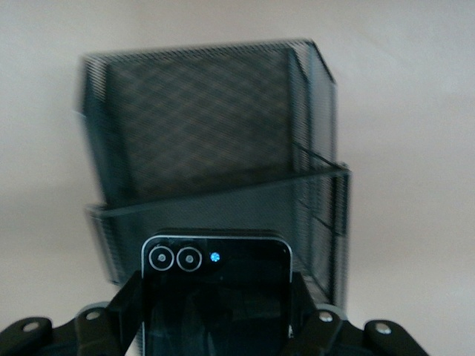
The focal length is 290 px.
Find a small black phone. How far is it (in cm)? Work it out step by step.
Pixel: (217, 300)
Endpoints: (145, 292), (289, 292)
Size in the image = 289 - 145 = 144 px
Actual size ≈ 7.0 cm
Distance from the camera = focal length × actual size / size in the image = 290 × 7.0 / 144 = 14.1 cm
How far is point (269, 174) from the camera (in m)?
0.437
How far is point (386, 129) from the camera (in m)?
0.456
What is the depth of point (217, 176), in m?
0.421
